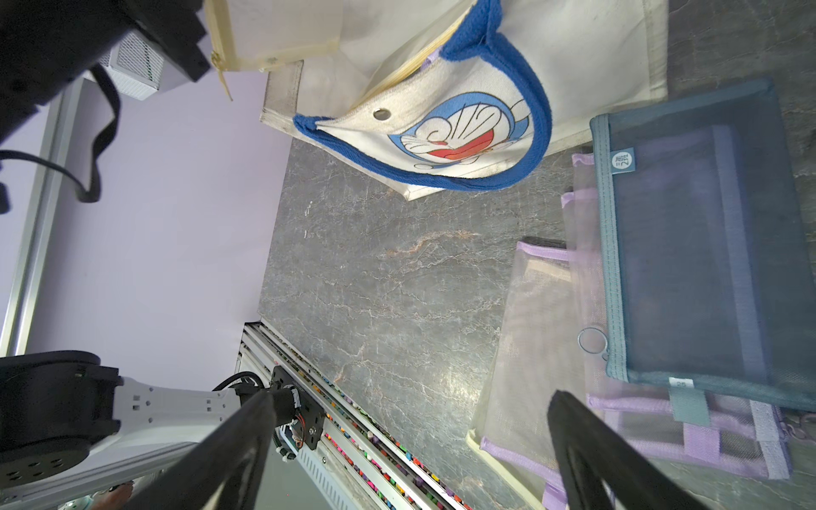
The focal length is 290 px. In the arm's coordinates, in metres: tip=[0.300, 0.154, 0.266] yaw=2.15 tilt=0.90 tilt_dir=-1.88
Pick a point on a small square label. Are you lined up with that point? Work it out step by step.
Small square label: at (678, 383)
Where the gripper would land if lowered straight down: (567, 343)
Offset right in the image: about 0.079 m
Offset up in the image: about -0.022 m
Image right, in the arm's axes = (cos(yaw), sin(yaw)) = (cos(2.15), sin(2.15)) = (-0.547, 0.837)
Image up, in the arm's axes = (-sin(yaw), cos(yaw)) = (-0.837, -0.547)
Move = offset right * image right + offset up * image up = 0.079 * (-0.547, 0.837) + (-0.022) * (-0.837, -0.547) = (-0.025, 0.078) m
New position = tip + move = (0.300, 0.154) + (-0.025, 0.078) = (0.275, 0.232) m
Length of the move = sqrt((-0.025)^2 + 0.078^2) = 0.082 m
Lined up (within 0.02 m)? 0.082 >= 0.02, so no
